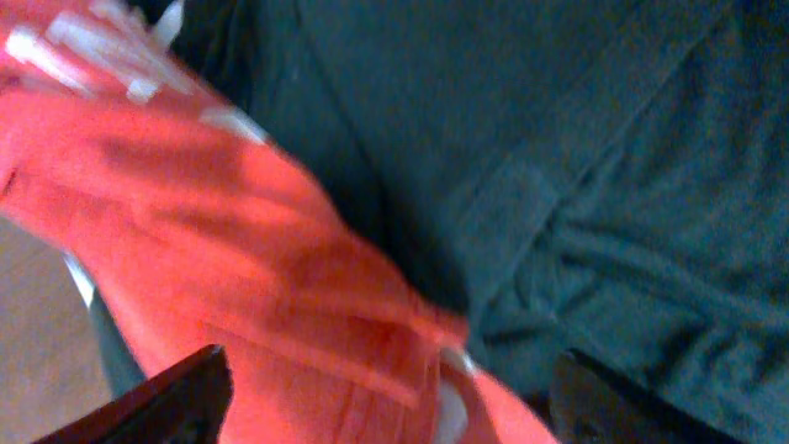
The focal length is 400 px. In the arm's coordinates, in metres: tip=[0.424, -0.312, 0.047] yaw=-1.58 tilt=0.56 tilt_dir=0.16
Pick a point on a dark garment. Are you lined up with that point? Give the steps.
Dark garment: pixel (540, 141)
Where the gripper would land: (405, 335)
Offset right in the image ≈ 0.048 m
Offset up in the image ≈ 0.068 m
Image right, in the arm's axes = (cos(yaw), sin(yaw)) = (cos(-1.58), sin(-1.58)) = (-0.009, -1.000)
Image up, in the arm's axes = (-sin(yaw), cos(yaw)) = (1.000, -0.009)
Move = offset right · image right + offset up · image up = 0.048 · (-0.009, -1.000) + 0.068 · (1.000, -0.009) = (0.068, -0.049) m
Target = tip + move = (0.424, -0.312) + (0.068, -0.049) = (0.492, -0.361) m
Distance to move = √(0.068² + (-0.049)²) = 0.084 m
Lined up (within 0.02 m)? 0.084 ≥ 0.02, so no
